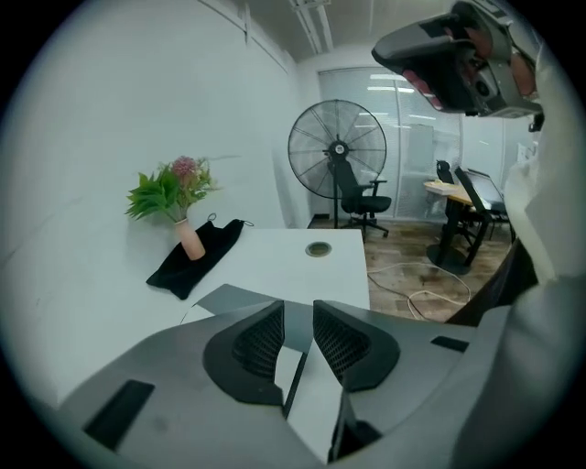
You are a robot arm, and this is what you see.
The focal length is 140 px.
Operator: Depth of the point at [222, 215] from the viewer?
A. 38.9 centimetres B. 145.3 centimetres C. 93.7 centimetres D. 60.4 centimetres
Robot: D
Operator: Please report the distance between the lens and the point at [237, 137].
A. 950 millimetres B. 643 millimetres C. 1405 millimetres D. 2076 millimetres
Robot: B
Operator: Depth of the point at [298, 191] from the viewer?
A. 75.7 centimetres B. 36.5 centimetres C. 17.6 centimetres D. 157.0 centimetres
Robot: D
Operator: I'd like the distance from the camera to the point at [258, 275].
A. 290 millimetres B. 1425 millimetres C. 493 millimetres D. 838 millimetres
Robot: A
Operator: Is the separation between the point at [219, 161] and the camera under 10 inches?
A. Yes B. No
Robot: B
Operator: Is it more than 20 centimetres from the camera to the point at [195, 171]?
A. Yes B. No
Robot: A
